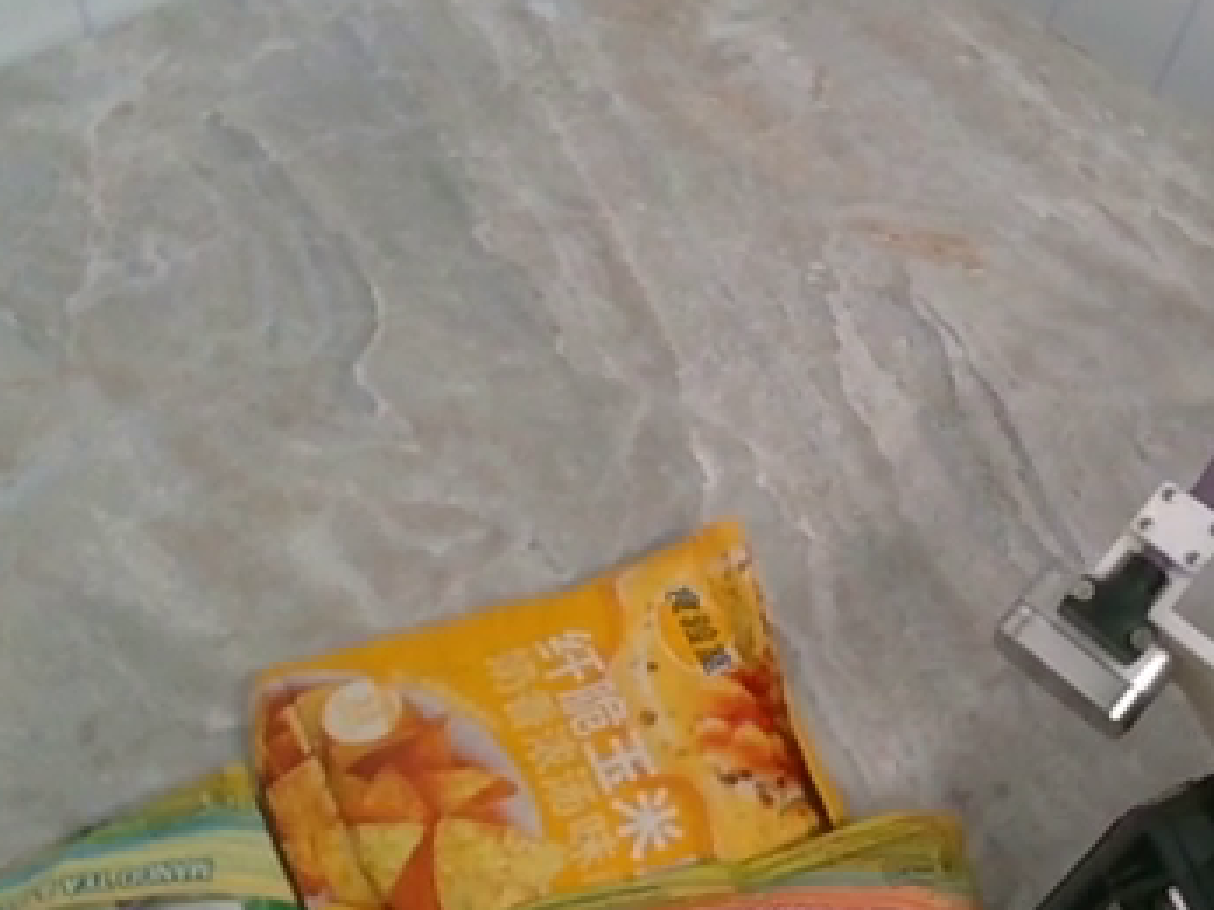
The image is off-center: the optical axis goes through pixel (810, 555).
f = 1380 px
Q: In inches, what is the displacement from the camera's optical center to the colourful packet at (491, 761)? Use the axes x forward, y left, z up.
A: (14.1, 3.3, -2.1)
